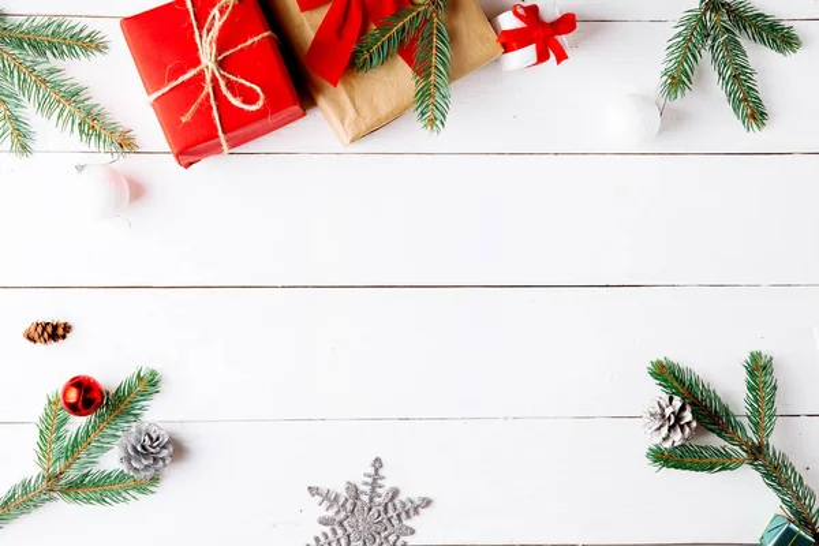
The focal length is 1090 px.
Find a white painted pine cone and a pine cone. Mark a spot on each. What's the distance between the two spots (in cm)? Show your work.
White painted pine cone: pixel (145, 451), depth ≈ 94.6 cm
Pine cone: pixel (669, 421), depth ≈ 95.0 cm
Difference across the image ≈ 45.6 cm
Depth difference = 95.0 - 94.6 = 0.4 cm
Straight-line distance = sqrt(difference across the image^2 + depth difference^2) = sqrt(45.6^2 + 0.4^2) = 45.6 cm
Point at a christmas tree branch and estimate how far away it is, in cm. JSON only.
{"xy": [736, 434], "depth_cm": 95.1}
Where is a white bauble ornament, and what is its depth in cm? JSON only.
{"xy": [632, 120], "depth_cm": 93.4}
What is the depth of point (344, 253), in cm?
97.5
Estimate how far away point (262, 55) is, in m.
0.879
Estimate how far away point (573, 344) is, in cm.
98.2
